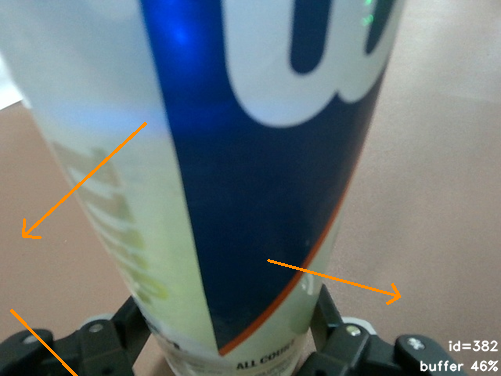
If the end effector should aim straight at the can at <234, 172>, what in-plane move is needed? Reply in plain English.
Jog 0.3 in to the right and 2.9 in up.
